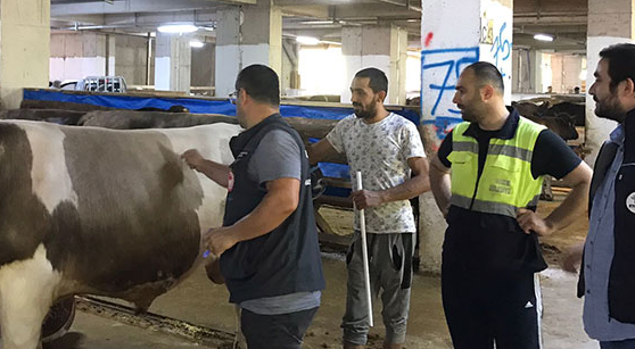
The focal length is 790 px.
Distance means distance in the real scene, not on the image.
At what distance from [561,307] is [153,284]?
12.4ft

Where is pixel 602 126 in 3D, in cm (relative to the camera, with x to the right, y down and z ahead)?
(460, -78, 1308)

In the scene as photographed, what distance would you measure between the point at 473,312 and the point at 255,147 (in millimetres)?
1208

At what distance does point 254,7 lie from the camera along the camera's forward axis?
1729 cm

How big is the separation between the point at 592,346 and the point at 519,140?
9.13 ft

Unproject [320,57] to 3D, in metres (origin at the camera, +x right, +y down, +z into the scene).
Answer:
(0.13, -5.69, 38.42)

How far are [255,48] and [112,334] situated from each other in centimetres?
1238

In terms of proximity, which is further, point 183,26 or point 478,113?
point 183,26

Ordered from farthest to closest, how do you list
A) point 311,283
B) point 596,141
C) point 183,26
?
point 183,26
point 596,141
point 311,283

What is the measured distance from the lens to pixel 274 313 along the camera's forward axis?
300 centimetres

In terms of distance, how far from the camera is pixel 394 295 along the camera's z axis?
4.23m

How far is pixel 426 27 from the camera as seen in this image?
24.6ft

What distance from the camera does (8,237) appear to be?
345 cm

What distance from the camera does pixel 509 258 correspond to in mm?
3311

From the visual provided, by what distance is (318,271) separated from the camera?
3.13 meters

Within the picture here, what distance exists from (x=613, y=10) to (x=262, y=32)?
7267 mm

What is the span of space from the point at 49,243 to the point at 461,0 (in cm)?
496

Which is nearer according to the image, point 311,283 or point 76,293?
point 311,283

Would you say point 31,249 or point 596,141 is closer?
point 31,249

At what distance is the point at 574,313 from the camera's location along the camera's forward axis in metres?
6.50

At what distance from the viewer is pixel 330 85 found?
38.2 m

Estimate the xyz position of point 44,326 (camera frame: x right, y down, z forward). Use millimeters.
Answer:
(-1688, 945, 4865)

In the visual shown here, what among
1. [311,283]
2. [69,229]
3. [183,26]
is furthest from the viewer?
[183,26]
